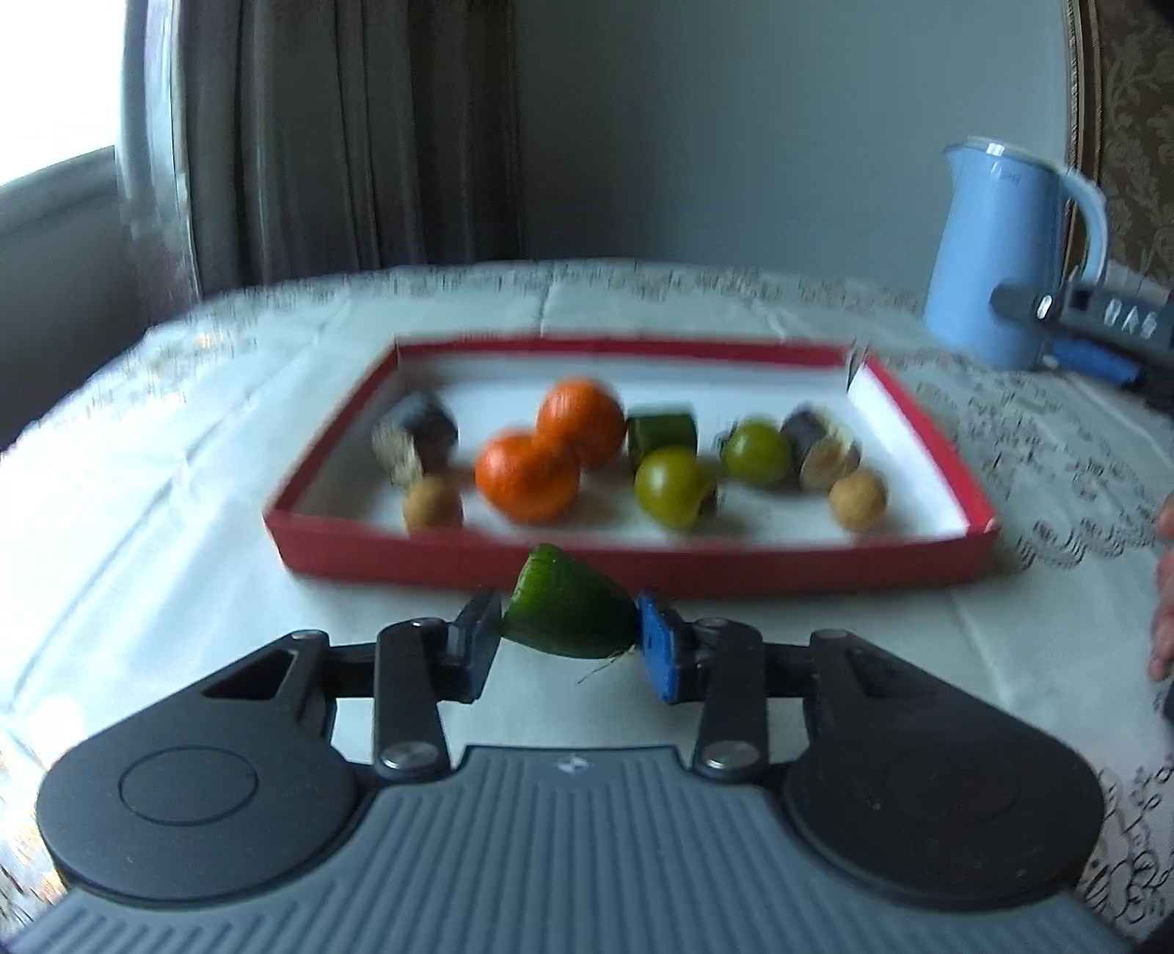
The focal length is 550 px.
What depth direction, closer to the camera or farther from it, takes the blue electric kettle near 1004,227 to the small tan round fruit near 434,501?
closer
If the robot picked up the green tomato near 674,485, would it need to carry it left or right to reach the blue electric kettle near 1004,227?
right
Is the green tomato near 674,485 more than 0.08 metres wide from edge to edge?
no
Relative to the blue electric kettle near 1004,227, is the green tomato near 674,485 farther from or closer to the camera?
closer
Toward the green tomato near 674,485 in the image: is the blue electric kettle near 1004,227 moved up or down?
down
